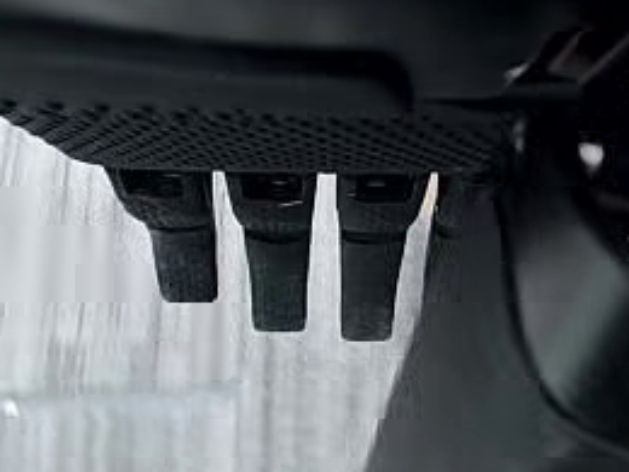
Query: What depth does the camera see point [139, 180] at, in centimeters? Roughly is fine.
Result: 12 centimeters.
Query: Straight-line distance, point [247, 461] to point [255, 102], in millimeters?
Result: 542 millimeters.
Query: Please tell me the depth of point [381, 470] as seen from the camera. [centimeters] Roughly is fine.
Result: 8 centimeters.
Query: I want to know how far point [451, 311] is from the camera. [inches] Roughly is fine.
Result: 3 inches.
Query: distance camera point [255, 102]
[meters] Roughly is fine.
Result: 0.07 meters.
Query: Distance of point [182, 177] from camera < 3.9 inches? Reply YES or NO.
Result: NO.
